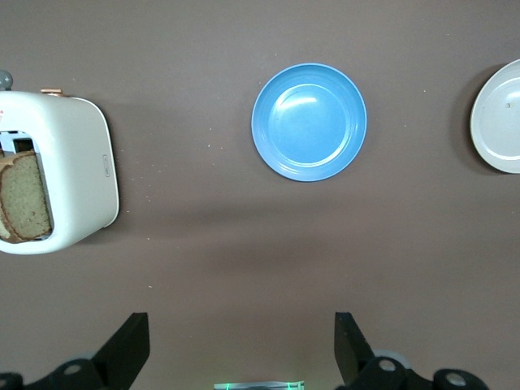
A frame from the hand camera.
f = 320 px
Input: To get rid of the white toaster with a single half-width crop, which side should I cut away, right or left?
1: left 2: right
Output: 1
Input: If this photo were cut into a left photo and a right photo, which one, right or left, would the white toaster mostly fit into?
1: right 2: left
Output: 2
